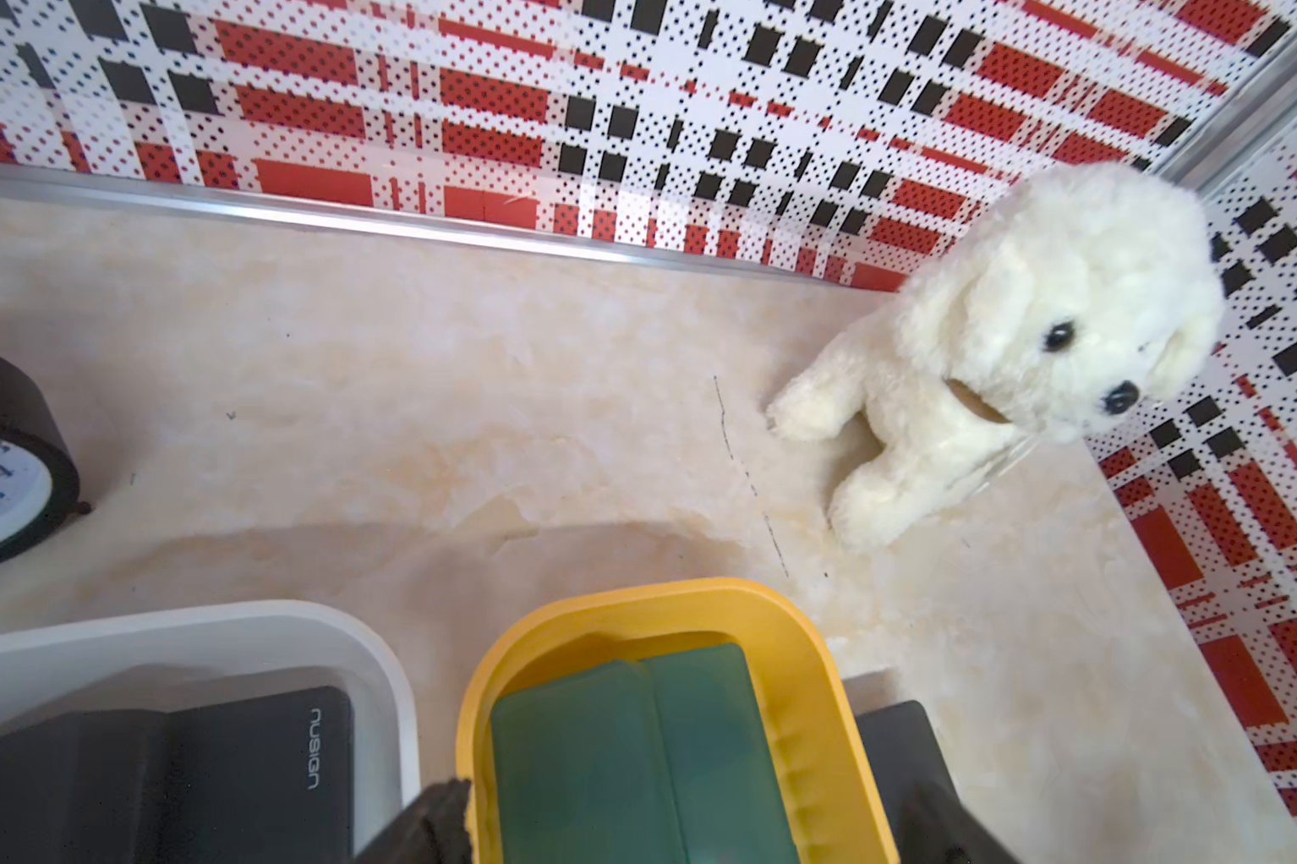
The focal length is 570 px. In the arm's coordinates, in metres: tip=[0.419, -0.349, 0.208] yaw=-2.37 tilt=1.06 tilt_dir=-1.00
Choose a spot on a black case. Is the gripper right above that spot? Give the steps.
Black case: at (150, 832)
Spot straight below the gripper: (547, 844)
Error right in the image ≈ -0.129 m
Error up in the image ≈ 0.002 m
Image right, in the arm's axes = (cos(yaw), sin(yaw)) = (cos(-2.37), sin(-2.37)) = (-0.717, -0.697)
Image up, in the arm's axes = (-sin(yaw), cos(yaw)) = (0.697, -0.717)
Move = error right × image right + error up × image up = -0.129 × (-0.717, -0.697) + 0.002 × (0.697, -0.717) = (0.094, 0.088) m
New position = tip + move = (0.419, -0.349) + (0.094, 0.088) = (0.513, -0.261) m
Length of the move = √(0.094² + 0.088²) = 0.129 m
Lined up (within 0.02 m)? 0.129 ≥ 0.02, so no
